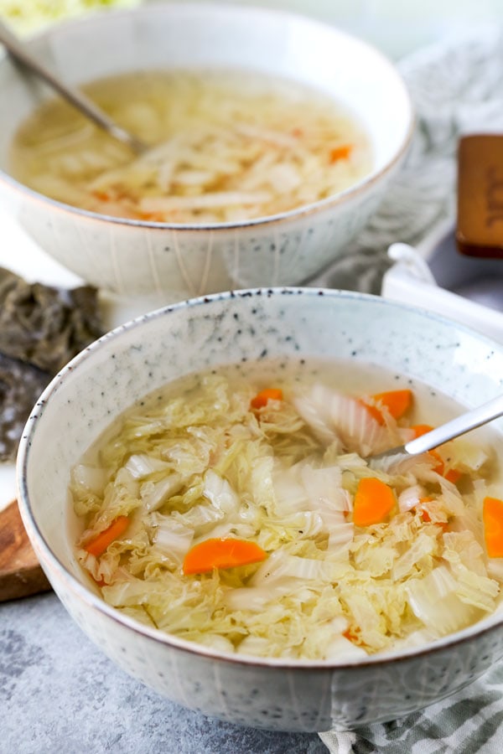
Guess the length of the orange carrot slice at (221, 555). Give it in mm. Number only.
27

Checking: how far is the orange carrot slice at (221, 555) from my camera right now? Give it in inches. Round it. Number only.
18

